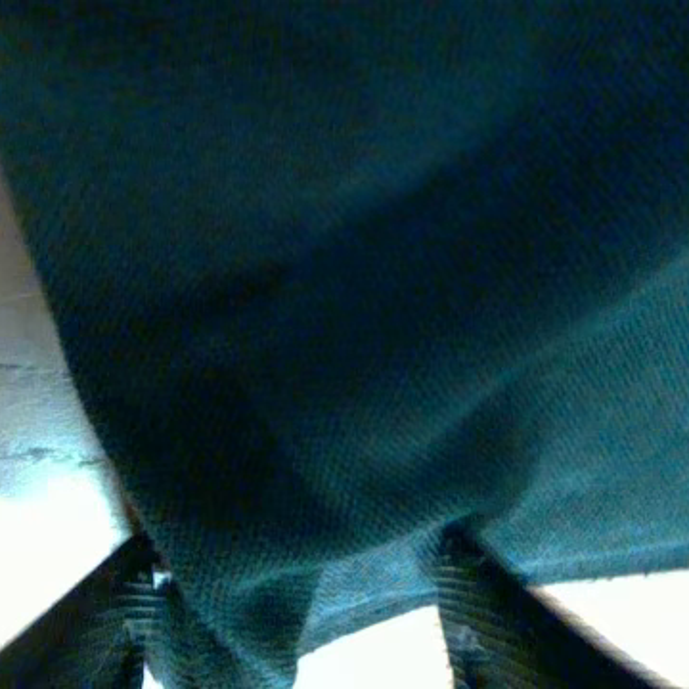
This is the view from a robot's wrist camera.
How far is the dark fabric @ 469,247 displaced vertically from the end effector's aim, in the end effector frame? Reply in plain English. -> Offset is 5.2 cm up.
Does aligning the hand with the dark fabric @ 469,247 involve moving right? Yes or no? -> yes
How far does the camera sit from the dark fabric @ 469,247? Reply in plain English. -> Approximately 6.7 cm.
